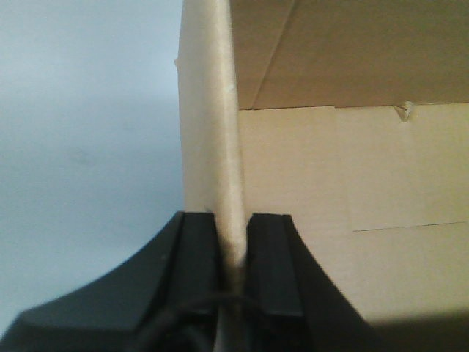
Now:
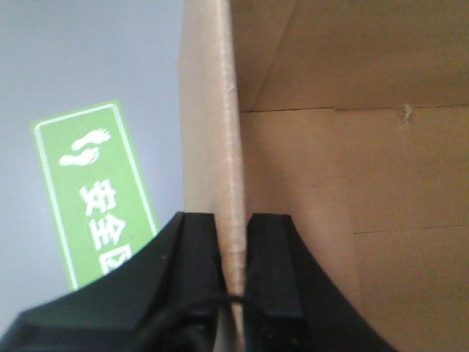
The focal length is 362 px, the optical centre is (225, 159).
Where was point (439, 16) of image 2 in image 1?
[438, 15]
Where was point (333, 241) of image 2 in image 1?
[333, 240]
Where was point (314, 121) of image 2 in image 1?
[314, 120]
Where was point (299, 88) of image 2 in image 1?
[299, 86]
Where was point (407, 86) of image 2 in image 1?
[406, 85]
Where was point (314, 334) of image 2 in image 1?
on the gripper
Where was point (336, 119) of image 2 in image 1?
[336, 117]
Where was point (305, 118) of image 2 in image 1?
[305, 117]
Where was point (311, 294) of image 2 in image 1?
on the gripper
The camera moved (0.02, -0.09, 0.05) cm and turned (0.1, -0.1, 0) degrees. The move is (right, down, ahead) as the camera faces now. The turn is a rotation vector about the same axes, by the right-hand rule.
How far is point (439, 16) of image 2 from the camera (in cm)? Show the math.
In image 1: (438, 15)
Lens distortion: small
Without the rotation = (438, 15) rotated by (-0.1, 0.1, 0) degrees = (439, 16)
Shift in x = 439 − 439 = 0 px, too small to triangulate
Estimated depth ≈ 24.3 cm
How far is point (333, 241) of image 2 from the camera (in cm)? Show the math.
In image 1: (333, 240)
Lens distortion: small
Without the rotation = (333, 240) rotated by (-0.1, 0.1, 0) degrees = (334, 241)
Shift in x = 334 − 333 = 1 px, too small to triangulate
Estimated depth ≈ 33.6 cm
